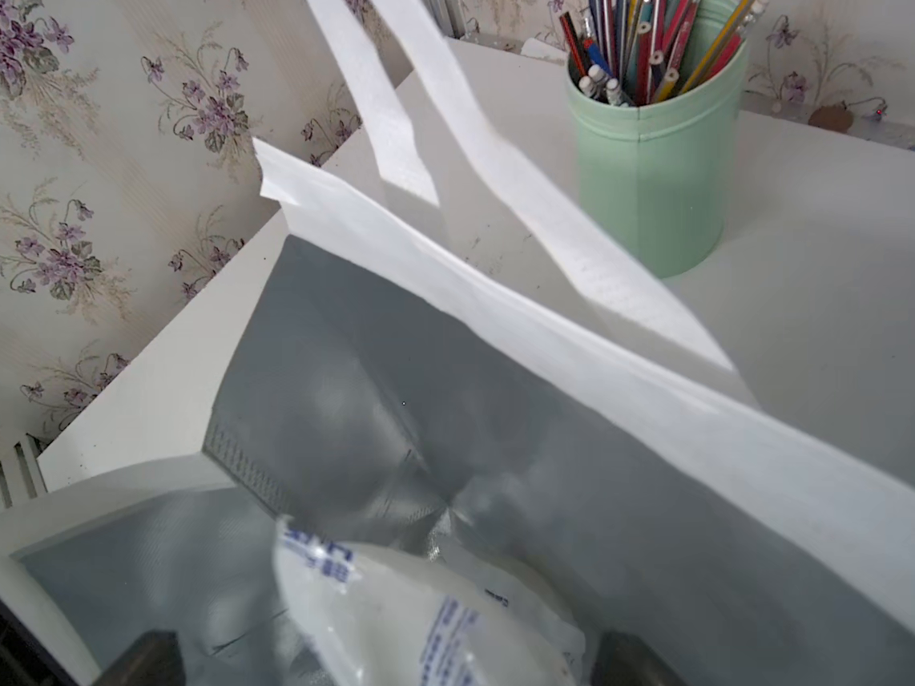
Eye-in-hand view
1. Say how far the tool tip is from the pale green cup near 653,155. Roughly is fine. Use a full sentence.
The straight-line distance between the gripper tips and the pale green cup near 653,155 is 0.34 m.
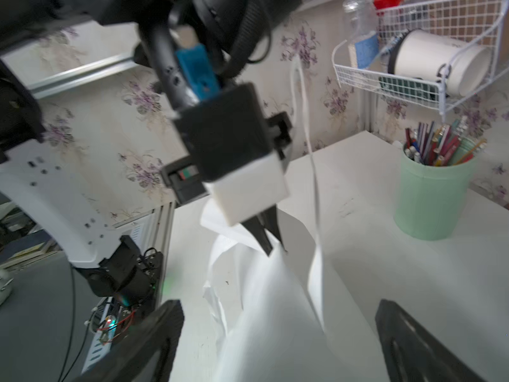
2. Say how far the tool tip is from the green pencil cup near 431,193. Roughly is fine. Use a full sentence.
The straight-line distance between the gripper tips and the green pencil cup near 431,193 is 0.36 m.
